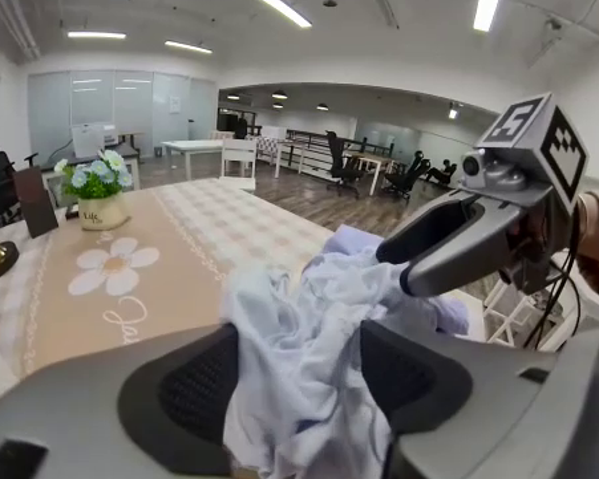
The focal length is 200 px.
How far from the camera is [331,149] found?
10.909 ft

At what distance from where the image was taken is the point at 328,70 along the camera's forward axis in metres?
3.243

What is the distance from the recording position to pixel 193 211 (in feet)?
1.622

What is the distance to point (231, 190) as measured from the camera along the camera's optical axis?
68.5 cm

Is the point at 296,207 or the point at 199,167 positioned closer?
the point at 296,207

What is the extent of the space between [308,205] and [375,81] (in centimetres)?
274.4

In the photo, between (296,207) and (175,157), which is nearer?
(296,207)

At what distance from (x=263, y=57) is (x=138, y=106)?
3.362 meters

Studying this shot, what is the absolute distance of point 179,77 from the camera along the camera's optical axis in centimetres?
382.9

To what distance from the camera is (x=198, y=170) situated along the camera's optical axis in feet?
12.041

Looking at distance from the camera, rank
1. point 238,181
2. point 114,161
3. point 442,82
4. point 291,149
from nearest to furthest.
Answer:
point 114,161 → point 238,181 → point 442,82 → point 291,149

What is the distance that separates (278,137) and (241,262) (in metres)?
3.905

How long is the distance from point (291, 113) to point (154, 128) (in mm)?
3749

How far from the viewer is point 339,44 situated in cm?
287.1

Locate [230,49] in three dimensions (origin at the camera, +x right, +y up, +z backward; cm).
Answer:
(-195.3, 532.0, -402.0)

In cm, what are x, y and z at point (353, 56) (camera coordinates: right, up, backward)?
(106.8, 350.9, -287.0)

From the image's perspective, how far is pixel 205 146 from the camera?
5.787 ft

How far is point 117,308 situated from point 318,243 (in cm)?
39.2

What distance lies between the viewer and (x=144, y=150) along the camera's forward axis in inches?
161.40

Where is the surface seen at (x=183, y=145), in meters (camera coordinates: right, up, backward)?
(-1.195, 0.960, -1.743)

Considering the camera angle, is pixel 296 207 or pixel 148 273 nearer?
pixel 148 273

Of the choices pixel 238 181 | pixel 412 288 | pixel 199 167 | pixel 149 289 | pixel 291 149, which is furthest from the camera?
pixel 291 149

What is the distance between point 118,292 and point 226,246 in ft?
0.690
